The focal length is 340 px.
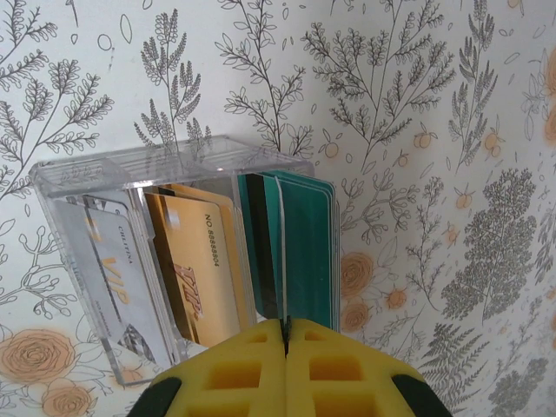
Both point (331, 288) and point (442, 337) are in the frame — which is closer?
point (331, 288)

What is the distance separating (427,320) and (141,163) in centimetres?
27.0

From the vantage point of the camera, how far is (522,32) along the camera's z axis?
0.722 feet

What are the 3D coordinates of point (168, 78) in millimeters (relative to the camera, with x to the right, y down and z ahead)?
(-54, -63, 163)

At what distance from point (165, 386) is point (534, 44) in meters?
0.29

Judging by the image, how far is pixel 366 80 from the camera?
7.75 inches

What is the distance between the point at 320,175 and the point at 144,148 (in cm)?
10.2

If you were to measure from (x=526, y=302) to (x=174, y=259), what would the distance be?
0.36m

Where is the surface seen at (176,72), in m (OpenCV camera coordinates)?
(-0.050, -0.066, 0.163)

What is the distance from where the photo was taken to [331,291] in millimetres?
141

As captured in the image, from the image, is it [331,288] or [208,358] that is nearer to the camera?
[208,358]

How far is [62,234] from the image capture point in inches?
6.41

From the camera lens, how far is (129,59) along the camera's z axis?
0.508 ft

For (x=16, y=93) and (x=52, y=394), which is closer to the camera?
(x=16, y=93)

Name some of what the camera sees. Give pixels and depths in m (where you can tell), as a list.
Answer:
- gold card [195, 269]: 0.151 m
- teal card [304, 252]: 0.140 m
- clear box [174, 155]
- silver card [109, 261]: 0.149 m

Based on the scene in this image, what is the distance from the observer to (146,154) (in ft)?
0.55

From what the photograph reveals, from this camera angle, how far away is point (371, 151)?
216 millimetres

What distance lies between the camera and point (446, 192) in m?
0.25
